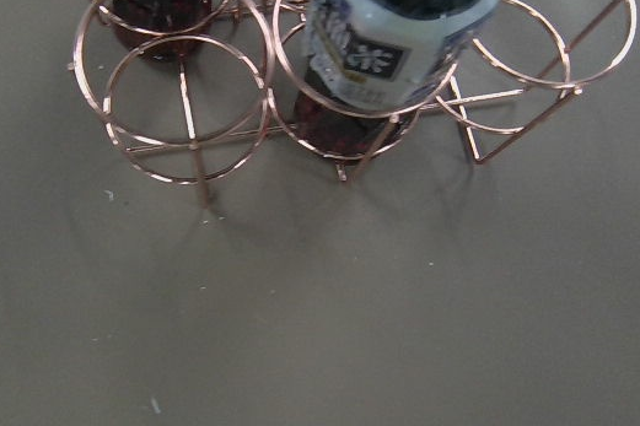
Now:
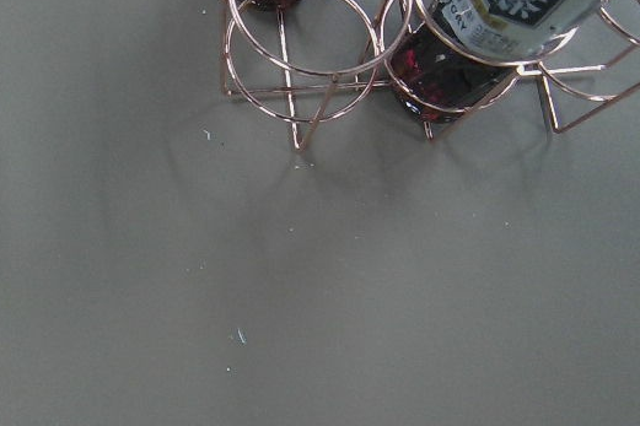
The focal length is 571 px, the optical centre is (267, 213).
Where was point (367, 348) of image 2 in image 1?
[288, 408]
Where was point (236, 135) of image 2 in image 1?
[140, 193]
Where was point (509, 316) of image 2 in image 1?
[436, 361]
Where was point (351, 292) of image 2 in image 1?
[268, 350]
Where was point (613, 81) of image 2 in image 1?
[534, 103]
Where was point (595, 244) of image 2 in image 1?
[524, 278]
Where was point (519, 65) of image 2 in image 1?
[402, 113]
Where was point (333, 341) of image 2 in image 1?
[251, 404]
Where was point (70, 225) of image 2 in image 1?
out of view
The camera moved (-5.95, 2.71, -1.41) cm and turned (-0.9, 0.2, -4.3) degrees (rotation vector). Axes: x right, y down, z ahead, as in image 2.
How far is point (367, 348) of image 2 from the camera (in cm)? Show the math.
In image 1: (288, 408)
Lens distortion: small
Corrected for the turn = (288, 408) rotated by (0.9, -0.2, 4.3) degrees = (272, 399)
Parallax in x = 272 - 367 = -95 px
Pixels from centre = 272 - 267 = 5 px
Depth = (focal length * move right - pixels from centre * move ahead) / parallax = (571 * (-5.95) - 5 * (-1.41)) / (-95) = (-3397.45 - (-7.05)) / (-95) = -3390.4 / (-95) = 35.7 cm
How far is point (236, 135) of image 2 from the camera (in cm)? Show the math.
In image 1: (140, 193)
Lens distortion: small
Corrected for the turn = (140, 193) rotated by (0.9, -0.2, 4.3) degrees = (140, 174)
Parallax in x = 140 - 236 = -96 px
Pixels from centre = 140 - 267 = -127 px
Depth = (focal length * move right - pixels from centre * move ahead) / parallax = (571 * (-5.95) - (-127) * (-1.41)) / (-96) = (-3397.45 - 179.07) / (-96) = -3576.52 / (-96) = 37.3 cm
